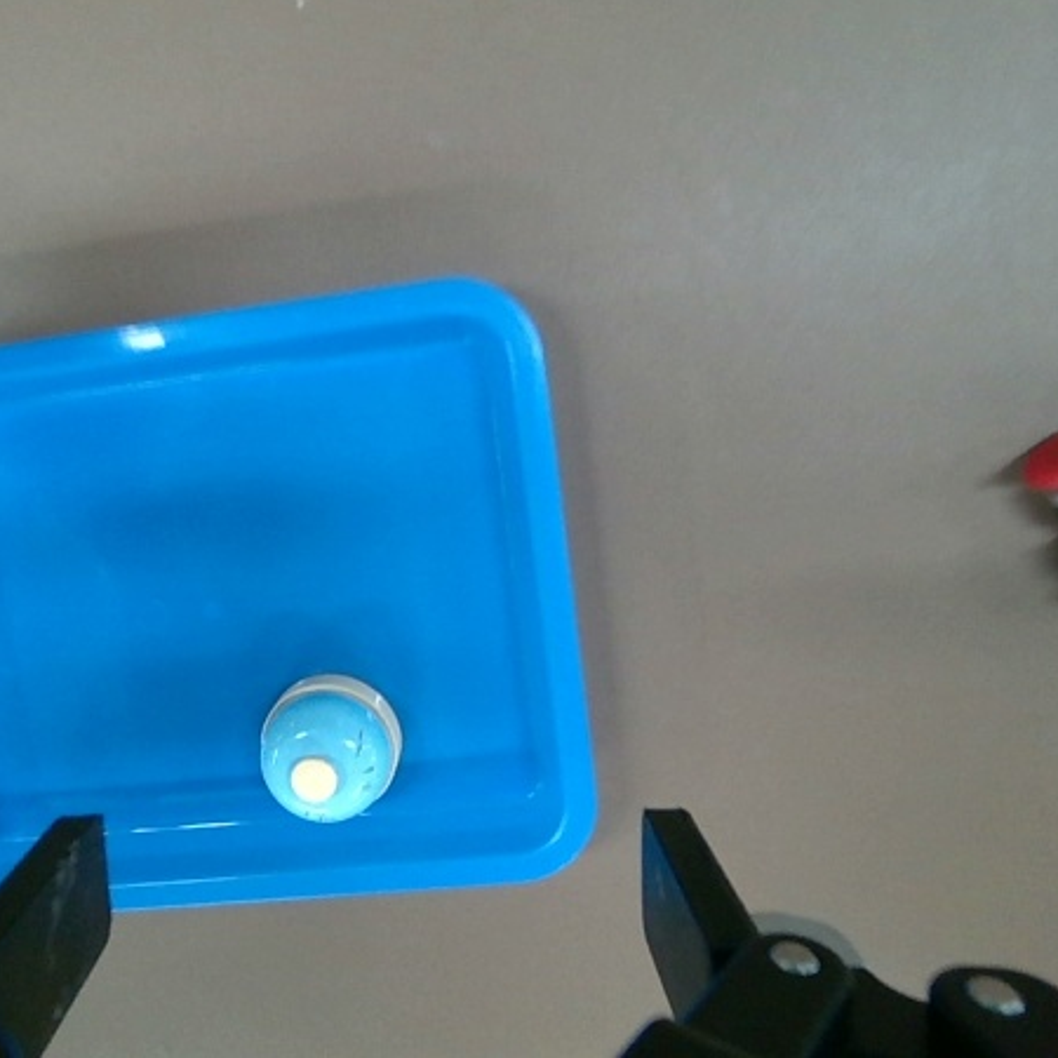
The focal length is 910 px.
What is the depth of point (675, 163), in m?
0.37
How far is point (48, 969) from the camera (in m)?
0.13
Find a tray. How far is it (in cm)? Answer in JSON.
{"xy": [29, 541], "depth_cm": 42.3}
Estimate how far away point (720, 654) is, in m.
0.40
